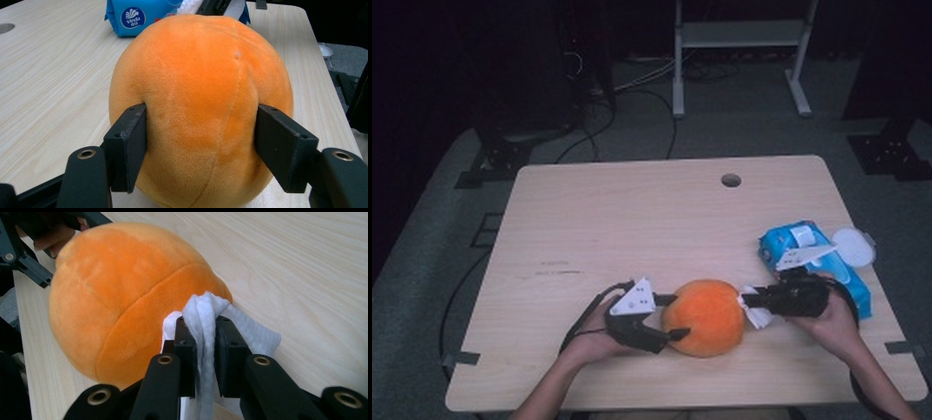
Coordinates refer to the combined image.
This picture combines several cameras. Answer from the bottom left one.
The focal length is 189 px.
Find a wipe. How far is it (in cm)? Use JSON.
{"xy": [206, 319], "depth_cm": 8.7}
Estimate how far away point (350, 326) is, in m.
0.147
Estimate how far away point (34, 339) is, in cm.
22.1
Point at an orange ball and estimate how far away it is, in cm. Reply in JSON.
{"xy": [125, 293], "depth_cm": 11.0}
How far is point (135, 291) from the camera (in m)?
0.111
